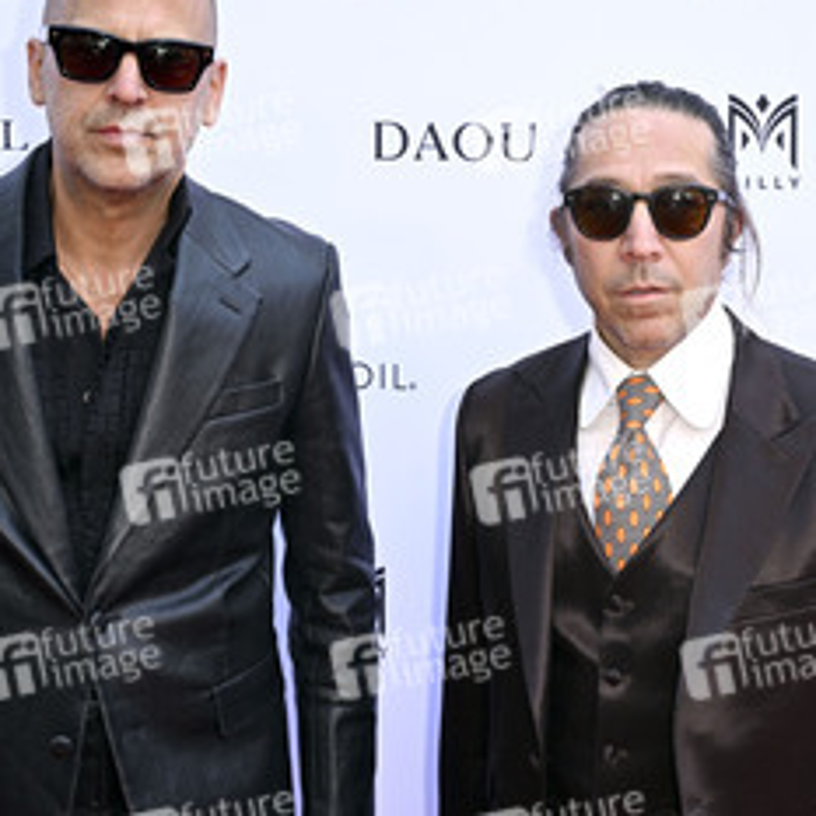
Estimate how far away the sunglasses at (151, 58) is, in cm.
184.1
